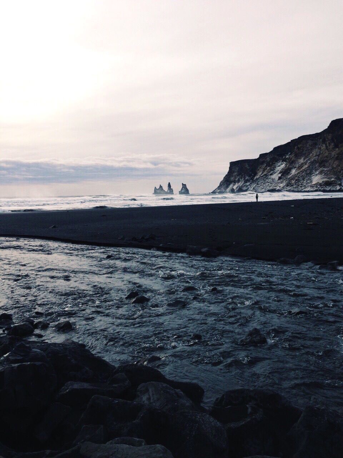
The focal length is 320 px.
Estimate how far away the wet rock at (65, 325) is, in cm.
570.7
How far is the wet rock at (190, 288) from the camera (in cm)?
773.0
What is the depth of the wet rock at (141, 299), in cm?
693.0
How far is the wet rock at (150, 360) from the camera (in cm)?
456.2
